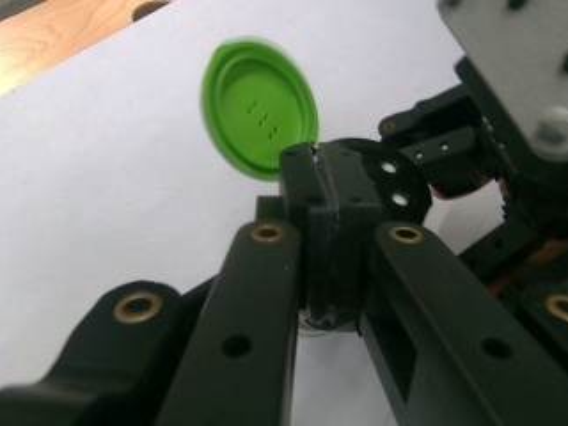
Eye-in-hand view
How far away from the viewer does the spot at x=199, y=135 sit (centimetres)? 25.3
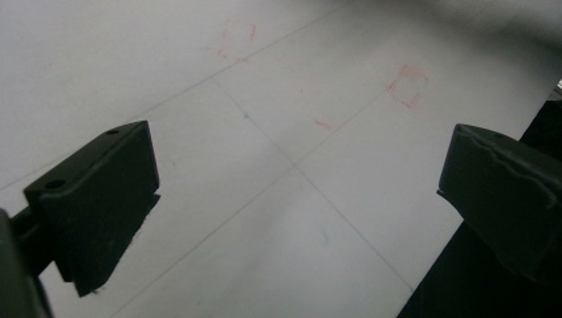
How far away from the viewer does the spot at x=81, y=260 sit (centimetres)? 6.1
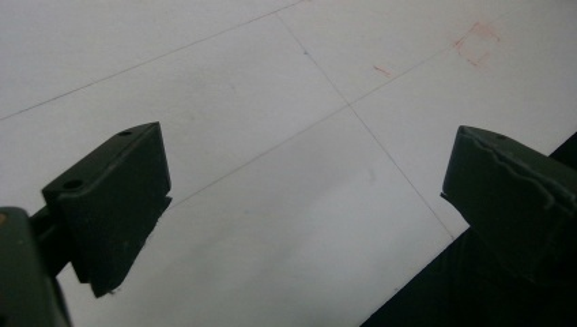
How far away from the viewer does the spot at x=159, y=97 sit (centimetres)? 18.2
